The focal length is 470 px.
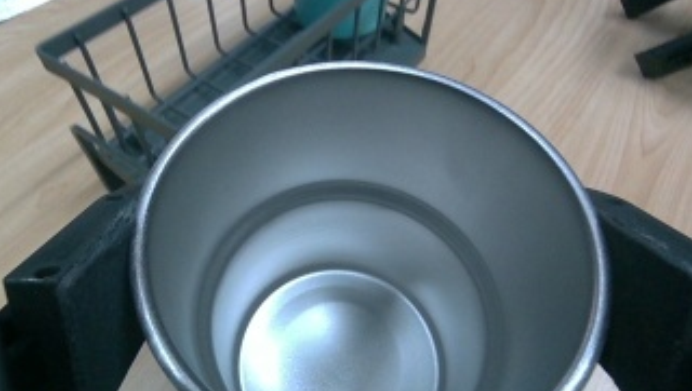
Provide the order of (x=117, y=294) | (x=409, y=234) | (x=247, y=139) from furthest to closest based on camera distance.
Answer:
(x=409, y=234) → (x=247, y=139) → (x=117, y=294)

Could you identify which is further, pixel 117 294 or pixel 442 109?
pixel 442 109

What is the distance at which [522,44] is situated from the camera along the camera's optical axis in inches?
15.14

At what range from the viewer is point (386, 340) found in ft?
0.415

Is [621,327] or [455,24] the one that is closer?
[621,327]

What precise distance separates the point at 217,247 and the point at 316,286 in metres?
0.041

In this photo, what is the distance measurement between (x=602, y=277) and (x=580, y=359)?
15 millimetres

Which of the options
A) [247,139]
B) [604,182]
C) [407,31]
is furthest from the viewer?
[407,31]

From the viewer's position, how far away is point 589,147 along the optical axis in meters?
0.318

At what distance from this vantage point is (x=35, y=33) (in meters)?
0.365

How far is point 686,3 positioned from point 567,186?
1.507ft

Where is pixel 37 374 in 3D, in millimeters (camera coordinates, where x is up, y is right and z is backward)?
(-26, -45, -65)

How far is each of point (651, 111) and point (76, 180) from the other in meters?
0.389

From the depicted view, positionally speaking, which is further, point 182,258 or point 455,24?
point 455,24

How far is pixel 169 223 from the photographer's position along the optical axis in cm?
8.6

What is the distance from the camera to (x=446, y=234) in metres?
0.120

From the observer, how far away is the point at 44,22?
1.232 ft

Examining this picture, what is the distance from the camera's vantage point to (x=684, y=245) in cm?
7.6

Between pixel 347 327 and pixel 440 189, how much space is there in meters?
0.046

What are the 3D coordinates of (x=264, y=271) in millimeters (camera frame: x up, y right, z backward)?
(-20, -22, -126)

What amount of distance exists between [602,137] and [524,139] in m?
0.267

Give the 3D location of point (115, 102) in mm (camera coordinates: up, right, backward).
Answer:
(36, -90, -176)

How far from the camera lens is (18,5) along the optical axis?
1.462 metres
